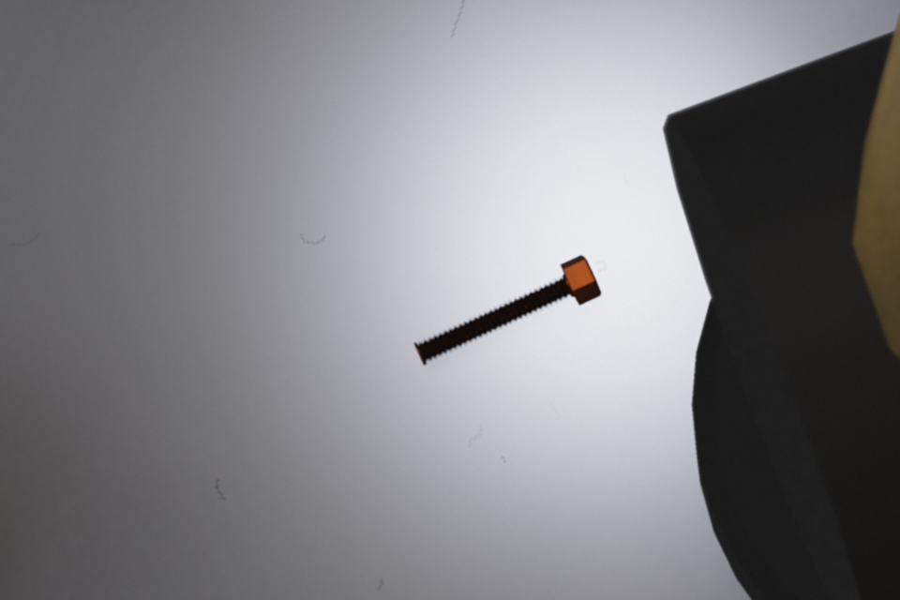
<question>Estimate depth: the point at (892, 308).
(A) 30.0 cm
(B) 15.7 cm
(C) 57.2 cm
(D) 8.3 cm</question>
<answer>A</answer>
<question>How far is the point at (653, 517) from me, looking through this camera?
(A) 47.1 cm
(B) 32.5 cm</question>
<answer>A</answer>
<question>The bolt at pixel (570, 283) — depth?
(A) 70.3 cm
(B) 47.5 cm
(C) 32.1 cm</question>
<answer>B</answer>
<question>Range to the point at (742, 567)?
(A) 70.0 cm
(B) 43.5 cm
(C) 180.8 cm
(D) 112.5 cm</question>
<answer>B</answer>
<question>Please estimate how far the bolt at pixel (570, 283) lies from the point at (269, 105).
(A) 7.2 cm
(B) 15.7 cm</question>
<answer>A</answer>
